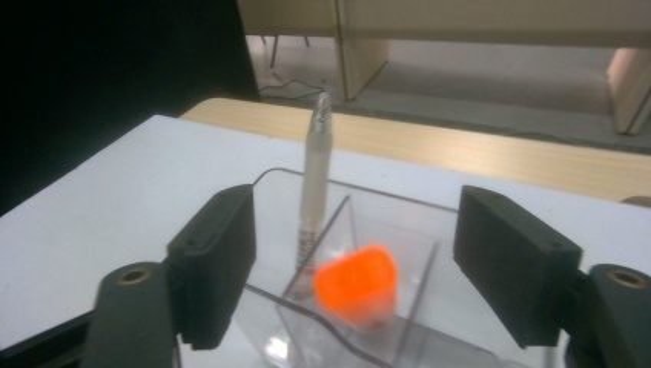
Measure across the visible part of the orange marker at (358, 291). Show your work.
Physical size ≈ 2.7 cm
Opposite edges: (323, 307), (396, 275)
Apparent size = √((396 - 323)² + (307 - 275)²) = 80 px
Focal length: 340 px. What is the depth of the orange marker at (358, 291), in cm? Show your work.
Depth = focal length · physical size / apparent size = 340 · 2.7 / 80 = 11.5 cm
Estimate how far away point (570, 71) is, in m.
1.772
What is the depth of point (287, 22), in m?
1.659
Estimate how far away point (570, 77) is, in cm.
172.9
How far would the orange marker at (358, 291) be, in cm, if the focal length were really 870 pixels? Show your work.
Depth = focal length · physical size / apparent size = 870 · 2.7 / 80 = 29.4 cm
